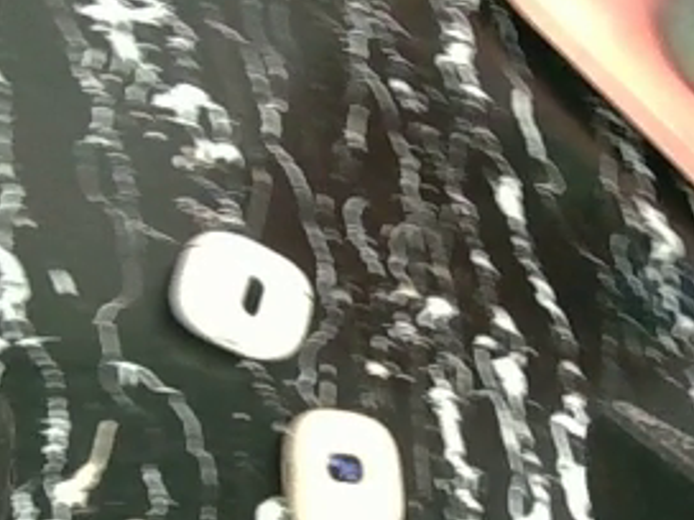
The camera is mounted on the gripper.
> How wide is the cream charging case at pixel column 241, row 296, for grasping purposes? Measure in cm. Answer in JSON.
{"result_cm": 5.9}
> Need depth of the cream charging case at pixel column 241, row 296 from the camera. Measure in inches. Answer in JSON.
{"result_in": 15.1}
